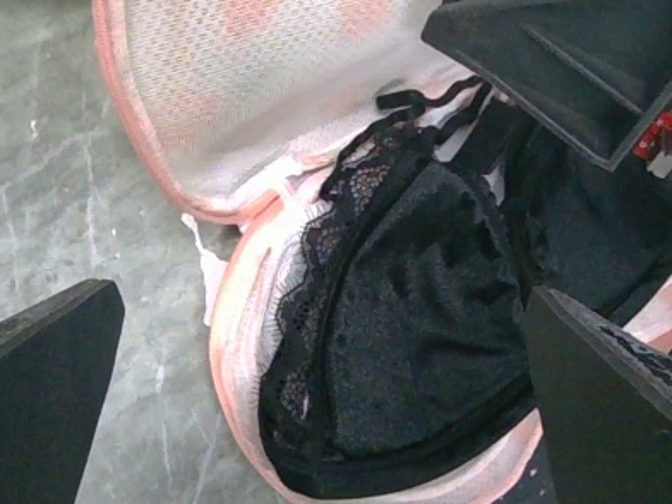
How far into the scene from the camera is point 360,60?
0.29m

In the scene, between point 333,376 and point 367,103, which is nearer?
point 333,376

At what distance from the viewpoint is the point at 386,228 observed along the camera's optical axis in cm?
29.6

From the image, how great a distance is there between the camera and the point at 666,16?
0.21m

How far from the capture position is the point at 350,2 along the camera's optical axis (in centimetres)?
25.8

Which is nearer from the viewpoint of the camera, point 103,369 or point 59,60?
point 103,369

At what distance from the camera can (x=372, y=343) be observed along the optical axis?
0.31 metres

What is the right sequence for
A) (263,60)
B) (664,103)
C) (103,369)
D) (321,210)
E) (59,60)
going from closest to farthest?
(103,369), (664,103), (263,60), (59,60), (321,210)

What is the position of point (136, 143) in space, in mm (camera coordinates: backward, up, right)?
(-261, 39, -70)

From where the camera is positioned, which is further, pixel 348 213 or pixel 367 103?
pixel 367 103

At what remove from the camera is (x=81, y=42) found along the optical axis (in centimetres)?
28.5

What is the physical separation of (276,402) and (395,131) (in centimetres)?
12.7

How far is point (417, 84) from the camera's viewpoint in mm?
336

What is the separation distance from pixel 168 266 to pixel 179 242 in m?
0.01

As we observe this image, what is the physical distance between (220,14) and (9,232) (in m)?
0.12

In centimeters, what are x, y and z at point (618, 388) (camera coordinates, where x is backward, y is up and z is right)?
(-9.8, -1.8, 3.7)

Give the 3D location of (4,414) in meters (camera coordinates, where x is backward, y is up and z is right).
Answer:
(-0.103, -0.022, -0.045)

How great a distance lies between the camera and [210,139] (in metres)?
0.28

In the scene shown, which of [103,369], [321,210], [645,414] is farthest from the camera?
[321,210]

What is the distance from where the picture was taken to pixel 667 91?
21.6 cm

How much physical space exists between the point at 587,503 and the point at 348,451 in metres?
0.19

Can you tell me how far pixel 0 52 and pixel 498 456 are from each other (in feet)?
0.89

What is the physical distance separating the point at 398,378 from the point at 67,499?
21.1cm
